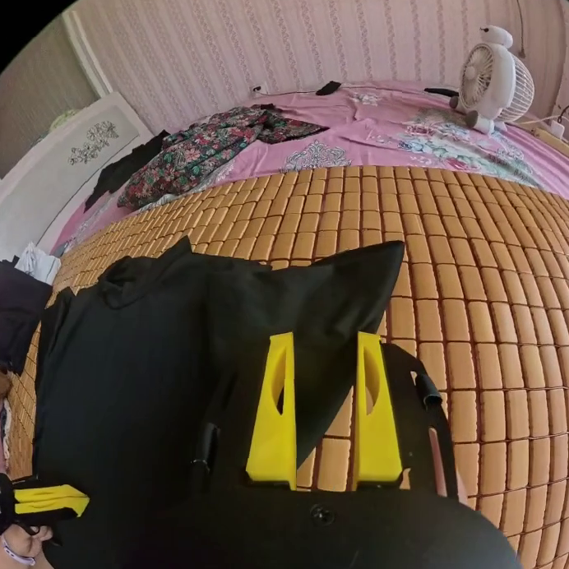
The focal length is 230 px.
the spot at pixel 193,422 z-depth	15.9 centimetres
the spot at pixel 373,430-to-spot at pixel 402,147 depth gap	28.2 centimetres
distance from the spot at pixel 373,430 to the spot at pixel 449,319	13.9 centimetres
measured depth of the spot at pixel 449,319	14.9 centimetres
nearer item, the spot at pixel 514,310 vs the spot at pixel 508,446	the spot at pixel 508,446
camera-to-spot at pixel 347,456 distance	11.6 centimetres
range the spot at pixel 402,147 to the spot at pixel 347,456	45.2 centimetres
